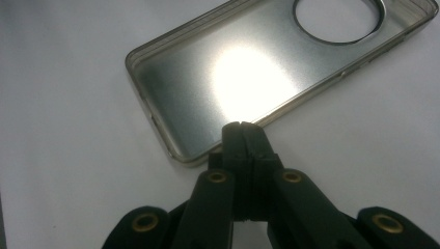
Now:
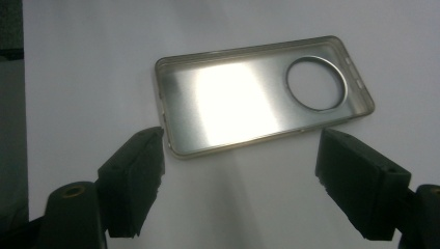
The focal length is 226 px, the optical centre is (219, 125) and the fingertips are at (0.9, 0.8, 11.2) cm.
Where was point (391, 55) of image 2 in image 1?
out of view
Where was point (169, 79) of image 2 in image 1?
[150, 73]
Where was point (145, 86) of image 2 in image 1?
[123, 91]
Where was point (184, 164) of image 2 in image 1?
[196, 171]
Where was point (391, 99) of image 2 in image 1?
out of view
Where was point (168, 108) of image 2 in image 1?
[157, 109]
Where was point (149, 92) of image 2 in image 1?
[131, 98]
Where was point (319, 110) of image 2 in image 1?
[355, 41]
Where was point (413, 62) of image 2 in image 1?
out of view
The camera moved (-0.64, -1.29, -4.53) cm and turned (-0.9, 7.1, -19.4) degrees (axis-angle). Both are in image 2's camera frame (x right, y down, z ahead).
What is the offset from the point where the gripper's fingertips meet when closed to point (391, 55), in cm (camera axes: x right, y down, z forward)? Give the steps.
Same point in image 1: out of view, so can't triangulate
Estimated depth ≈ 22.7 cm
Right of the camera ≈ 17.5 cm
Down from the camera ≈ -7.1 cm
From the fingertips = (right, down, depth) − fingertips = (17.5, -7.1, 22.7) − (0.9, 0.8, 11.2) = (16.6, -7.9, 11.5) cm
Is that point where the fingertips would close? no
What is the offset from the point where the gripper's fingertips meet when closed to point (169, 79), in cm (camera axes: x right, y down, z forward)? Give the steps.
Same point in image 1: (150, 73)
Lens distortion: small
With the camera's turn undone = (150, 73) rotated by (0.9, -7.1, 19.4) degrees = (141, 41)
Parallax in y = 41 − 79 = -38 px
Pixels from centre = 41 − 125 = -84 px
Depth = (focal length × move down − pixels from centre × move ahead) / parallax = (226 × (-1.29) − (-84) × (-4.53)) / (-38) = (-291.54 − 380.52) / (-38) = -672.06 / (-38) = 17.7 cm
Right of the camera = (x − centre x) × depth / focal length = (169 − 219) × 17.7 / 226 = -3.9 cm
Down from the camera = (y − centre y) × depth / focal length = (79 − 125) × 17.7 / 226 = -3.6 cm
From the fingertips = (right, down, depth) − fingertips = (-3.9, -3.6, 17.7) − (0.9, 0.8, 11.2) = (-4.8, -4.4, 6.5) cm
Is that point where the fingertips would close? no
